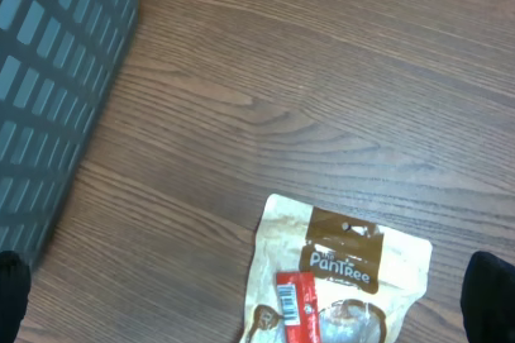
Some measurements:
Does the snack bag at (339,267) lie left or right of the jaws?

right

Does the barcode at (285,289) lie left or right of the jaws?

right

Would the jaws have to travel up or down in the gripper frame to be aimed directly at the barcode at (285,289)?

down

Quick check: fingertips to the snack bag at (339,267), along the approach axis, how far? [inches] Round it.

approx. 8 inches

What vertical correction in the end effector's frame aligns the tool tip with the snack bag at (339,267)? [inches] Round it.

down: 8 inches

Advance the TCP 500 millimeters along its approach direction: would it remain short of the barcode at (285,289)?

no

